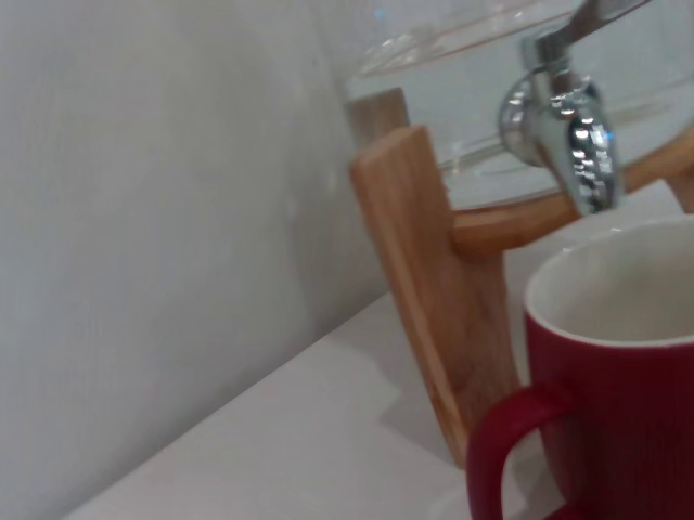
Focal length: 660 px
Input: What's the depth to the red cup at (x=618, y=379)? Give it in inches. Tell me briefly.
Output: The depth is 6.9 in.
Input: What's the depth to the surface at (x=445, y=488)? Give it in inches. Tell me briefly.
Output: The depth is 10.9 in.
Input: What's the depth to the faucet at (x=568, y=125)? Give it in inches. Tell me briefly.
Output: The depth is 8.0 in.
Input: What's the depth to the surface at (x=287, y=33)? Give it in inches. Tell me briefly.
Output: The depth is 16.3 in.
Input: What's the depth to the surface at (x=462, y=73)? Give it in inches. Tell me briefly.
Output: The depth is 9.9 in.
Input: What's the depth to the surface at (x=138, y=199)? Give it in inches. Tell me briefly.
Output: The depth is 14.6 in.
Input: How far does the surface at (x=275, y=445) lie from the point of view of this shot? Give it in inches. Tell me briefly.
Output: Approximately 13.8 in.
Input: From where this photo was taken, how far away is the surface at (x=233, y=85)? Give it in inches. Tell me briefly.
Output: The surface at (x=233, y=85) sits about 15.6 in away.
